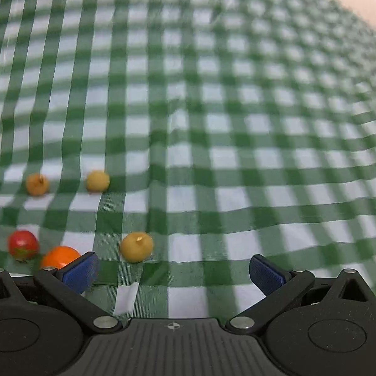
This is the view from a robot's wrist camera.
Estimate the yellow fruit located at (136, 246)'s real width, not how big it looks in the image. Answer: 30mm
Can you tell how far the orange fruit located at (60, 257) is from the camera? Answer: 160mm
